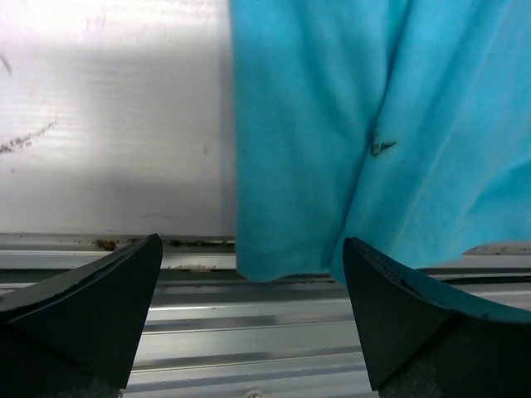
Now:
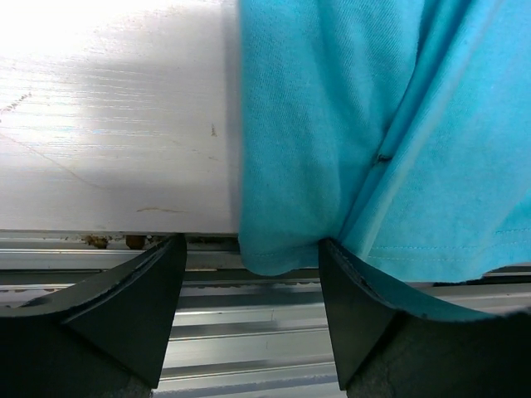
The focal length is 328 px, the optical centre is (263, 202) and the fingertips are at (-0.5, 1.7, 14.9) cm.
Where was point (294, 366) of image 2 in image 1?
[282, 360]
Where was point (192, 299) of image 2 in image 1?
[187, 296]
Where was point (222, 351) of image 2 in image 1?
[215, 344]
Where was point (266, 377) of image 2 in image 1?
[256, 369]
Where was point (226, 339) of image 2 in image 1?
[218, 333]
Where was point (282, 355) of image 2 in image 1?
[271, 348]
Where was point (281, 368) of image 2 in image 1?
[270, 361]
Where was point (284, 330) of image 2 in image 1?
[275, 324]
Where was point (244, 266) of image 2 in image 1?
[237, 266]
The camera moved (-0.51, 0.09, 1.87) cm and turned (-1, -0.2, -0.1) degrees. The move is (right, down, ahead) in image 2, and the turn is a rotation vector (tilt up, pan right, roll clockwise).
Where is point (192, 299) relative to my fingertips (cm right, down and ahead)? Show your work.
Same point in image 1: (187, 296)
Lens distortion: small
Corrected for the turn = (187, 296) rotated by (1, 0.2, 0.1) degrees = (188, 290)
Shift in y = 290 - 299 = -9 px, too small to triangulate
Depth: about 14.4 cm
Right of the camera = (x - centre x) * depth / focal length = (192 - 263) * 14.4 / 328 = -3.1 cm
Down from the camera = (y - centre y) * depth / focal length = (299 - 202) * 14.4 / 328 = 4.3 cm
Offset = (right, down, depth) - fingertips = (-3.1, 4.3, 14.4) - (-0.5, 1.7, 14.9) = (-2.6, 2.6, -0.5) cm
Would closing now pinch that exact spot? maybe
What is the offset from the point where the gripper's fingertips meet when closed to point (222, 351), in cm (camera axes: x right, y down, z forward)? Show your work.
Same point in image 1: (215, 344)
Lens distortion: small
Corrected for the turn = (215, 344) rotated by (1, 0.2, 0.1) degrees = (216, 337)
Shift in y = 337 - 351 = -14 px
Pixels from centre = 337 - 202 = 135 px
Depth = (focal length * move down - pixels from centre * move ahead) / shift = (328 * 0.09 - 135 * 1.87) / (-14) = (29.52 - 252.45) / (-14) = -222.93 / (-14) = 15.9 cm
Right of the camera = (x - centre x) * depth / focal length = (222 - 263) * 15.9 / 328 = -2.0 cm
Down from the camera = (y - centre y) * depth / focal length = (351 - 202) * 15.9 / 328 = 7.2 cm
Offset = (right, down, depth) - fingertips = (-2.0, 7.2, 15.9) - (-0.5, 1.7, 14.9) = (-1.5, 5.5, 1.0) cm
Would closing now pinch that exact spot? no
